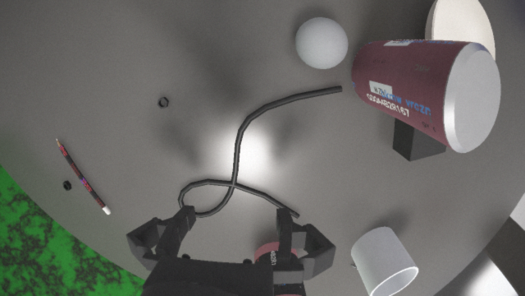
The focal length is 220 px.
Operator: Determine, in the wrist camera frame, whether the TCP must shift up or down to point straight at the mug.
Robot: down
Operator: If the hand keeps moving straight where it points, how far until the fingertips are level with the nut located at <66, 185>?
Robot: 2.8 centimeters
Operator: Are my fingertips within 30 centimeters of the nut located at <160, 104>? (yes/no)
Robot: yes
